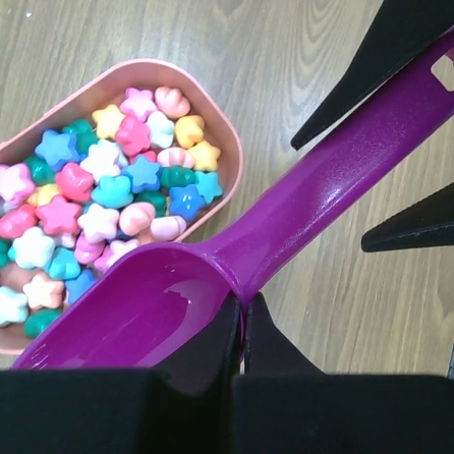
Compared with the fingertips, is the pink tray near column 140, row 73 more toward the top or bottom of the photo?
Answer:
The pink tray near column 140, row 73 is nearer the top of the photo than the fingertips.
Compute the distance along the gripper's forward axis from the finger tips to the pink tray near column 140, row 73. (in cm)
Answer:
15.9 centimeters from the fingertips.
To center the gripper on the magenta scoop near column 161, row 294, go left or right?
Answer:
left
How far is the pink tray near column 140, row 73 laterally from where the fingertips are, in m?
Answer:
0.069 meters left, more or less.
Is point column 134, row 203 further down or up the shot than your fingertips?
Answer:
In the shot, point column 134, row 203 appears further up.
